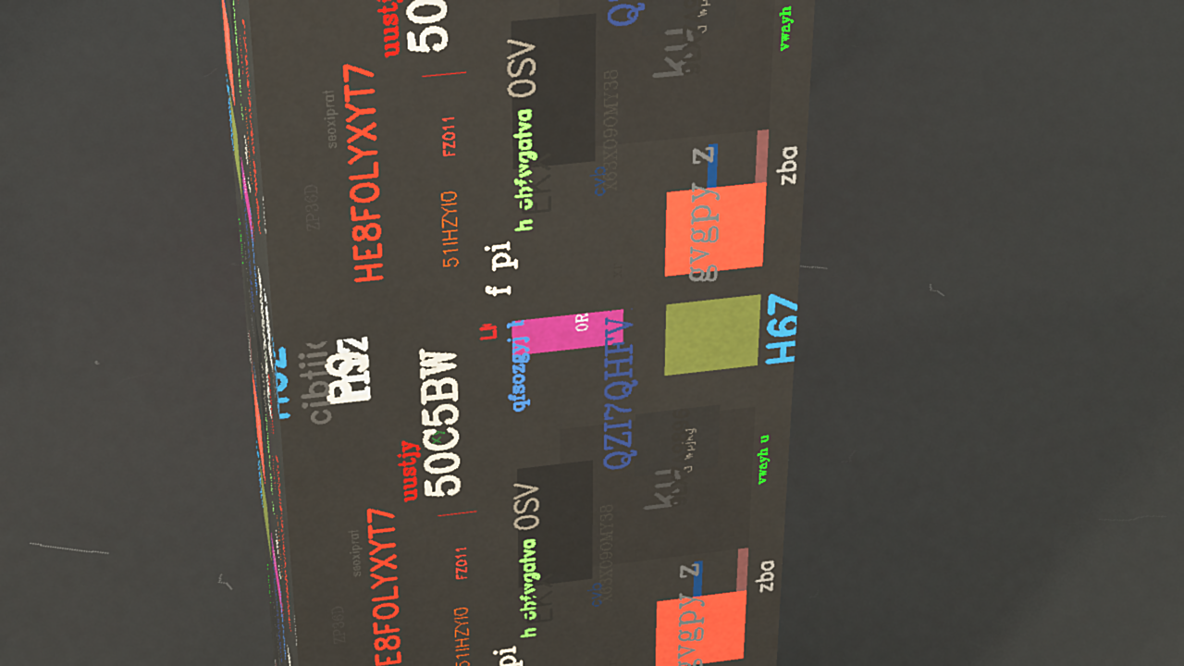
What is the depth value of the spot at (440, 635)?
0.392 metres
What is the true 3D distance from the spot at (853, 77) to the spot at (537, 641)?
0.296 metres
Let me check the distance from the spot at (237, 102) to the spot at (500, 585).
0.077 metres
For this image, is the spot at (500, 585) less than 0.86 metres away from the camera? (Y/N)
Y
